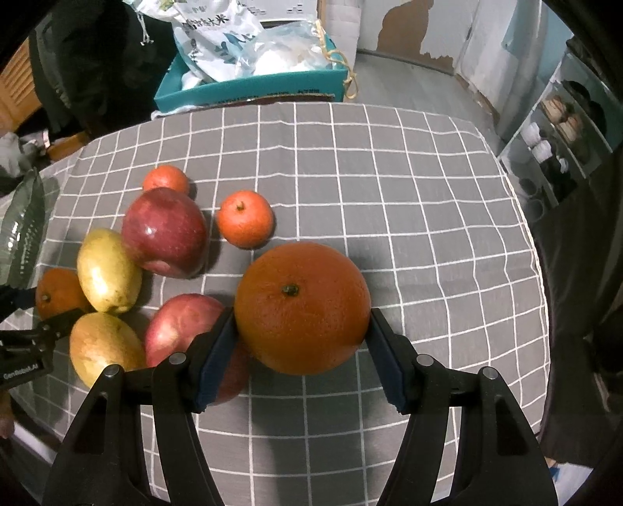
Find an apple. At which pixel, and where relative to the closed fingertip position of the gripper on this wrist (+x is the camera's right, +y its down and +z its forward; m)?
(182,327), offset (-0.068, 0.006, -0.010)

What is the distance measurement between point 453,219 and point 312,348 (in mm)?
195

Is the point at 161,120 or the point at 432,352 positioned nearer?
the point at 432,352

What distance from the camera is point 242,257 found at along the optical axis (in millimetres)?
199

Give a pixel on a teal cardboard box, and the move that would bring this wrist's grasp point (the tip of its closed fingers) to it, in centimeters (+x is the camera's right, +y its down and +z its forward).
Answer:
(249, 91), offset (-8.9, -30.8, 20.5)

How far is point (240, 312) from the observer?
98mm

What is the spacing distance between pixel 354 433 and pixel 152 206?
214 mm

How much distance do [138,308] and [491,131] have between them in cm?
149.4

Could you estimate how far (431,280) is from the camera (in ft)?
0.60

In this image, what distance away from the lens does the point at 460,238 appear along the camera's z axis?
0.19 m

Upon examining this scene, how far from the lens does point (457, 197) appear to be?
0.678 feet

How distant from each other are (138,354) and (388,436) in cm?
19.1

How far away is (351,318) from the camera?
0.09m

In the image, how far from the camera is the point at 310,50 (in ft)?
1.04

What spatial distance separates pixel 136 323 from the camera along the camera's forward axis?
17.0 centimetres

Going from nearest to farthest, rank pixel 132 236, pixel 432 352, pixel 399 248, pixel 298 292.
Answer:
pixel 298 292
pixel 132 236
pixel 432 352
pixel 399 248

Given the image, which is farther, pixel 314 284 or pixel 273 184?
pixel 273 184

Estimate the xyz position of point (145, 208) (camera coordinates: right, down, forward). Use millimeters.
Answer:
(-105, -29, 135)

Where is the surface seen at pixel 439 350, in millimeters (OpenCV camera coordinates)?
(112, 80, 159)
